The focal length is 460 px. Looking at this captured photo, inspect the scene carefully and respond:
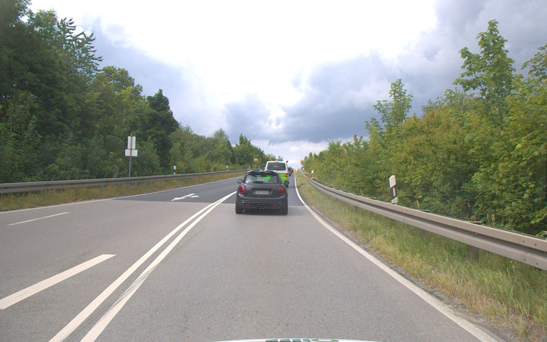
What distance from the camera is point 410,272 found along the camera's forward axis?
6.68 m

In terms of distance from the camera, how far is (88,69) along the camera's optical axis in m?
37.4

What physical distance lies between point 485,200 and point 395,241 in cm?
276

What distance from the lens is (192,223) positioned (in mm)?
12297

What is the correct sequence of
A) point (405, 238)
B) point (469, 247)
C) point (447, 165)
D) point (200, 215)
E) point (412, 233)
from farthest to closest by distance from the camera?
point (200, 215) > point (447, 165) > point (412, 233) > point (405, 238) > point (469, 247)

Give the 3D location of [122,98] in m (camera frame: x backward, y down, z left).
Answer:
(-44.31, -6.43, 14.96)

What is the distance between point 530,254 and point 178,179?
2996cm

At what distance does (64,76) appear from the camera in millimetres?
35725

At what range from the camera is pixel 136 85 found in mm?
48590

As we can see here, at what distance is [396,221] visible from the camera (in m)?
10.5

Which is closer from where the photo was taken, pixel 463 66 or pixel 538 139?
pixel 538 139

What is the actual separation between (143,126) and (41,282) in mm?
30978

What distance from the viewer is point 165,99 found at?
36454 millimetres

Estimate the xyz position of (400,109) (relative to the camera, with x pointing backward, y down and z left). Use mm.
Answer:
(-19533, -2363, -5222)

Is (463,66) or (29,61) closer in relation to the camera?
(463,66)

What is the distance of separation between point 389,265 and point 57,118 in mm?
27402

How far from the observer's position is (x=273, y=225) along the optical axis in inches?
481

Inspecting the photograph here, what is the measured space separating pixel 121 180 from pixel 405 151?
14.3 metres

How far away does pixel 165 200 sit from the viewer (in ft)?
64.3

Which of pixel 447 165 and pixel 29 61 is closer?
pixel 447 165

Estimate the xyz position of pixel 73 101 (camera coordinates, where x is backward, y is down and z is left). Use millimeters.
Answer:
(-32775, -4510, 14574)

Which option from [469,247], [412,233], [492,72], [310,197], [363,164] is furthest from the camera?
[310,197]

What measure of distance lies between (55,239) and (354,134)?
19335 mm
